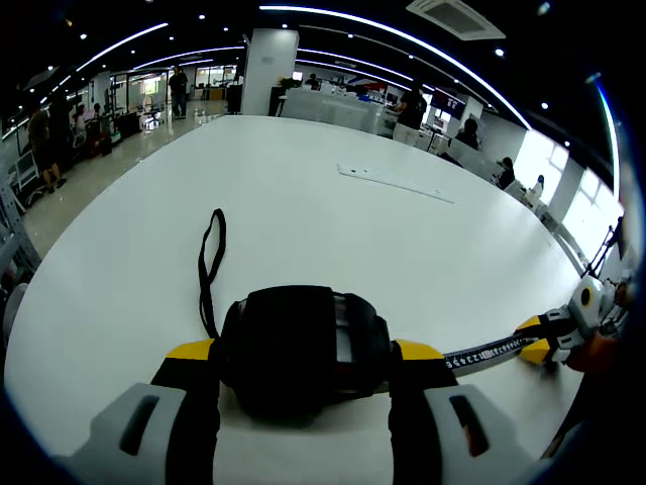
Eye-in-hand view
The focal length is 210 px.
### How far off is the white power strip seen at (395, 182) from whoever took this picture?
42.5 cm

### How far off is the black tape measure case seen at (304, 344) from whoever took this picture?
6.8 cm

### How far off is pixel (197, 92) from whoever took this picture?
405.1 cm

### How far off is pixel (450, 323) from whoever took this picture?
17.8 cm

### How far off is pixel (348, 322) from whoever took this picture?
7.6 cm

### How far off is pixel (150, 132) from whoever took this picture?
271.9 cm

